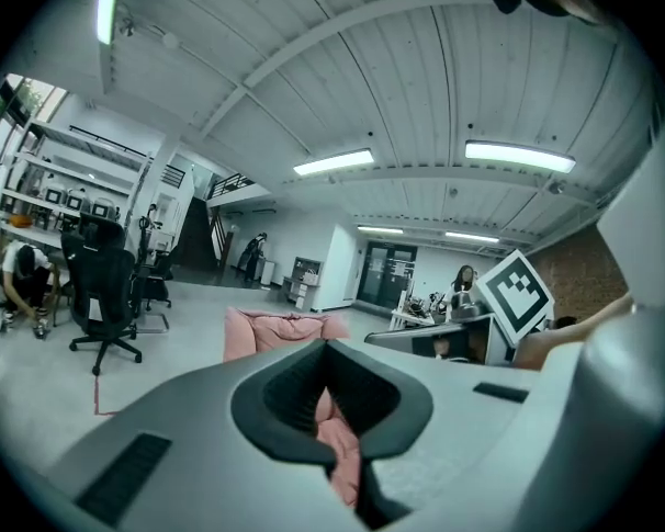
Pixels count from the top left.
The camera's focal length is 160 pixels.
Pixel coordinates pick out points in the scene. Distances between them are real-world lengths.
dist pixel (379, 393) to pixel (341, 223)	4.45 m
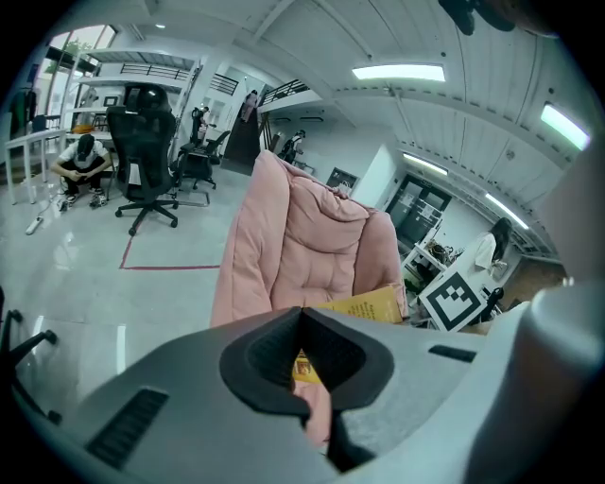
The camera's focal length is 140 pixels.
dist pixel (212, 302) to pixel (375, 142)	4.31 m
